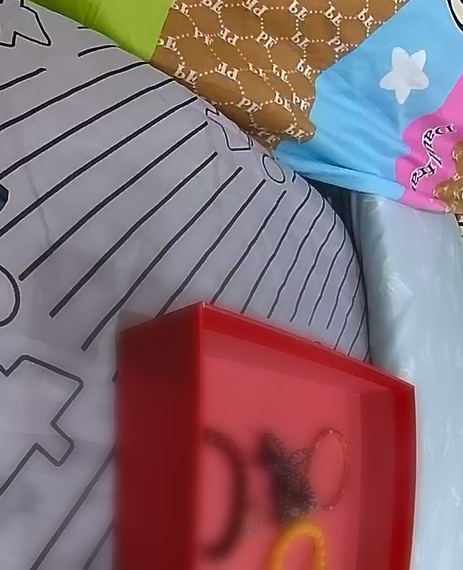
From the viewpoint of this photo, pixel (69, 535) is 13.6 cm away.
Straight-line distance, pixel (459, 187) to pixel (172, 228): 53.7 cm.
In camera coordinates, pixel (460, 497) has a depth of 45.9 cm.
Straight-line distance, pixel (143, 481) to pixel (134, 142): 16.7 cm.
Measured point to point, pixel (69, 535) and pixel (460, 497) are 50.6 cm apart.
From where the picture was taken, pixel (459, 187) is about 59.2 cm away.
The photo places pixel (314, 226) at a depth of 35.5 cm.
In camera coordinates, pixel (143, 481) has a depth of 14.6 cm.
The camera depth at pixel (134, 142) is 22.3 cm.
